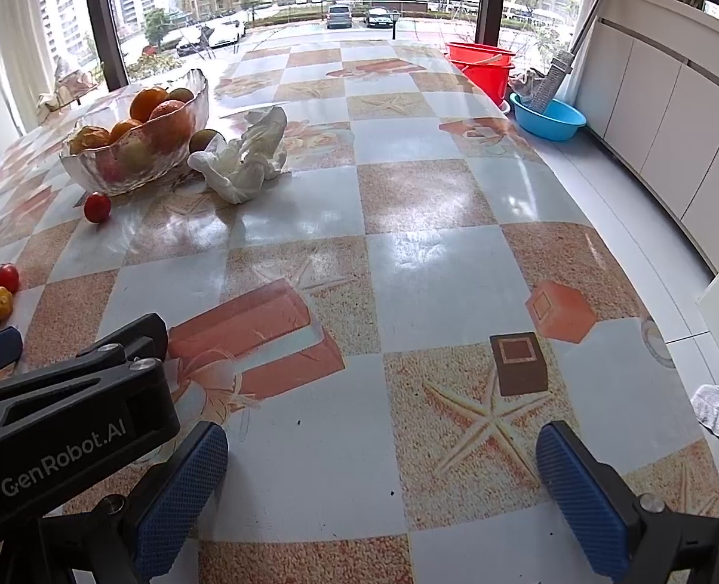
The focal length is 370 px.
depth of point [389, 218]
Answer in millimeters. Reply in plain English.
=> Point [389, 218] has a depth from the camera of 177 mm.
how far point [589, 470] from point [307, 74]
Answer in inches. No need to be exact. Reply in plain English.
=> The real-world distance between point [589, 470] and point [307, 74] is approximately 16 in.
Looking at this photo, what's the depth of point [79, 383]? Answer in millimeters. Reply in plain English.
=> Looking through the camera, point [79, 383] is about 67 mm away.
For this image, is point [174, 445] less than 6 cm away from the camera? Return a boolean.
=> false
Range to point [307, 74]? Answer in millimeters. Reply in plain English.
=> The z-distance from the camera to point [307, 74] is 342 mm.
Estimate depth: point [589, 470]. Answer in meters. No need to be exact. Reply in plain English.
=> Along the camera's viewing axis, point [589, 470] is 0.07 m out.
